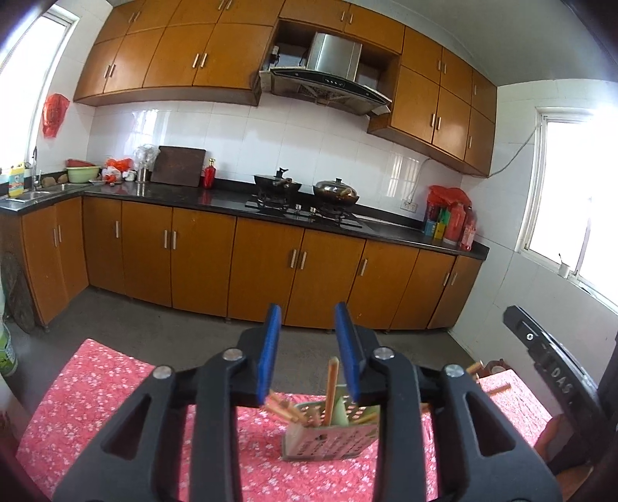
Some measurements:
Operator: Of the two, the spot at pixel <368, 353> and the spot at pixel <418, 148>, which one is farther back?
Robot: The spot at pixel <418, 148> is the more distant one.
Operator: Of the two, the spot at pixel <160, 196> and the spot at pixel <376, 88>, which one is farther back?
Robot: The spot at pixel <376, 88> is the more distant one.
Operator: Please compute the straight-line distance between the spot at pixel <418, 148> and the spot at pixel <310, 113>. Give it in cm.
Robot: My estimate is 87 cm.
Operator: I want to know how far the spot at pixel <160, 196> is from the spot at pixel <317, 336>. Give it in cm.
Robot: 131 cm
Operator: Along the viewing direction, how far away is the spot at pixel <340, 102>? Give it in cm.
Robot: 141 cm or so.
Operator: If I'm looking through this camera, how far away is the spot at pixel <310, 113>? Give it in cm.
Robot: I'd say 154 cm.
